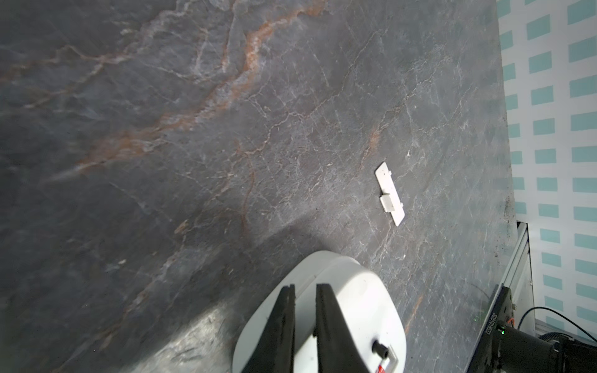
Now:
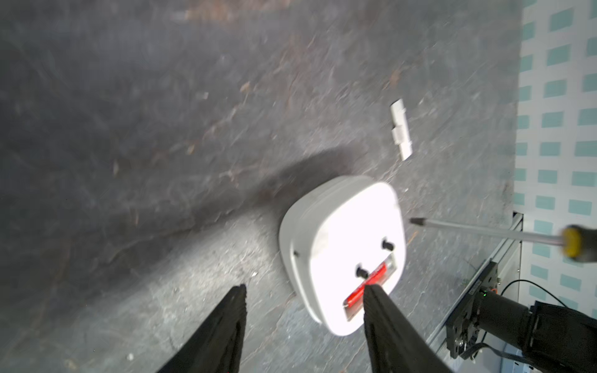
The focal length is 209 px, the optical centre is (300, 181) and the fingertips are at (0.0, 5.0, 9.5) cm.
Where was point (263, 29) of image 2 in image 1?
[198, 147]
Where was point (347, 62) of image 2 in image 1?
[316, 145]
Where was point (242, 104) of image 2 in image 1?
[179, 251]
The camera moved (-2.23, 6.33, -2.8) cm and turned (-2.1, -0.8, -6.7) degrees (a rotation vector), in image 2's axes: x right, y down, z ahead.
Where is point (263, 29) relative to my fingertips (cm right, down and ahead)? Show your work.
In image 1: (198, 147)
Lens distortion: small, but non-square pixels can throw off triangulation
Depth ≈ 12.9 cm
Right of the camera ≈ -2.3 cm
Down from the camera ≈ -8.8 cm
From the fingertips = (right, down, depth) − fingertips = (-2.3, -8.8, 12.9) − (0.0, 5.0, 9.5) = (-2.3, -13.8, 3.4) cm
If I closed now, would that point be between the fingertips? no
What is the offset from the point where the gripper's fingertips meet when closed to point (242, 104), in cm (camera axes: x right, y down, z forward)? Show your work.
In image 1: (179, 251)
Lens distortion: small
Without the rotation = (179, 251) rotated by (2.1, 0.8, 6.7) degrees = (177, 228)
Disparity in y = 228 − 104 = 124 px
Pixels from centre = 228 − 181 = 47 px
Depth = (focal length × move down − pixels from centre × move ahead) ÷ disparity = (209 × 6.33 − 47 × (-2.8)) ÷ 124 = (1322.97 − (-131.6)) ÷ 124 = 1454.57 ÷ 124 = 11.7 cm
Right of the camera ≈ -3.3 cm
Down from the camera ≈ -4.0 cm
From the fingertips = (right, down, depth) − fingertips = (-3.3, -4.0, 11.7) − (0.0, 5.0, 9.5) = (-3.3, -9.0, 2.2) cm
If I closed now, would that point be between the fingertips? no
